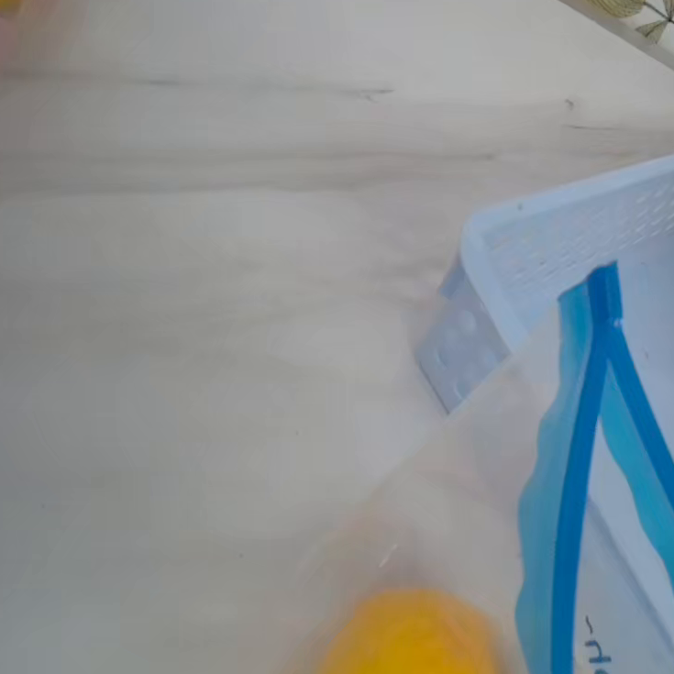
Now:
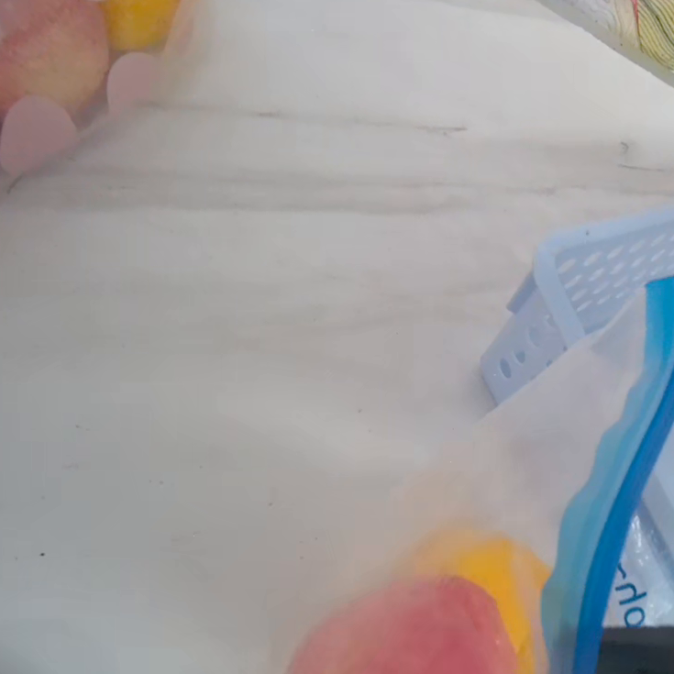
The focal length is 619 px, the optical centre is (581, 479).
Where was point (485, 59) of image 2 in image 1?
[410, 11]
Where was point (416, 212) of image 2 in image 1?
[339, 187]
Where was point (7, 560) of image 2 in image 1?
out of view
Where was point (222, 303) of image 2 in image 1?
[117, 300]
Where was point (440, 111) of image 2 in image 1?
[361, 72]
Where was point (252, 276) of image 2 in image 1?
[151, 268]
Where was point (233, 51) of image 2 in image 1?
[114, 9]
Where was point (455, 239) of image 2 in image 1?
[384, 215]
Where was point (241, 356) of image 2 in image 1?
[143, 359]
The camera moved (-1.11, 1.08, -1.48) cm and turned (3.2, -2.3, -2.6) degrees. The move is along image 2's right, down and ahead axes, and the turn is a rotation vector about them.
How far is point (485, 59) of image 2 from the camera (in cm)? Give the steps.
Match in image 1: (410, 11)
Lens distortion: small, but non-square pixels can throw off triangulation
Depth by eye ~ 34.8 cm
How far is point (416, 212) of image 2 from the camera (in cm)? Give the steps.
Match in image 1: (339, 187)
Lens distortion: small, but non-square pixels can throw off triangulation
Depth by eye ~ 29.3 cm
